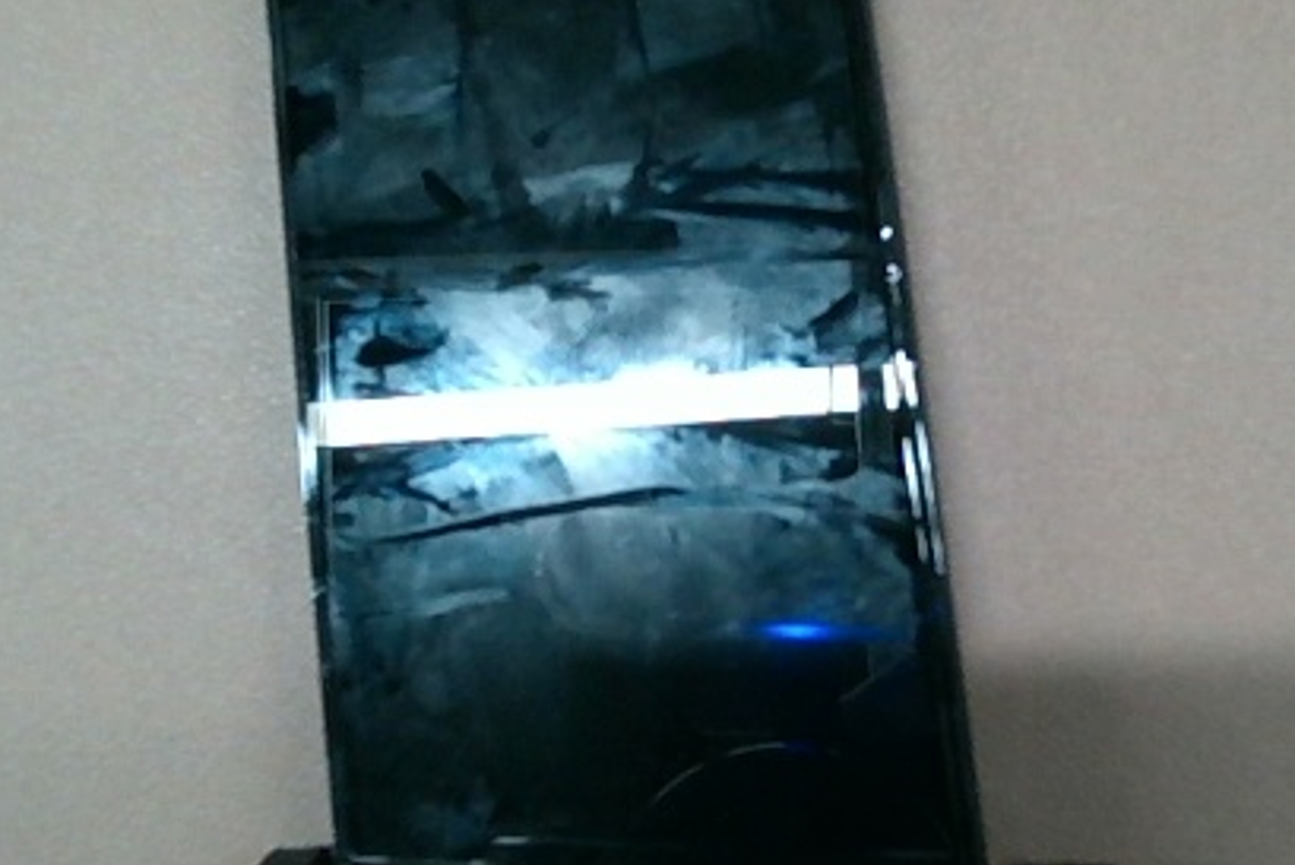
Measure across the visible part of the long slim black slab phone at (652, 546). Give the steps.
Real size: about 7.0 cm
Edge pixels: (318, 587), (934, 512)
Apparent size = sqrt((934 - 318)^2 + (587 - 512)^2) = 621 px
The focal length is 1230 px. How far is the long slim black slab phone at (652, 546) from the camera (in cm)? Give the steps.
Distance = focal length * real size / apparent size = 1230 * 7.0 / 621 = 13.9 cm
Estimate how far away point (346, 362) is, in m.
0.141
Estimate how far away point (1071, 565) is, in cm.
15.0
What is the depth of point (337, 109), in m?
0.143
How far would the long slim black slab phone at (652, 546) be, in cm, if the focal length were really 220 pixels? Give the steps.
Distance = focal length * real size / apparent size = 220 * 7.0 / 621 = 2.5 cm
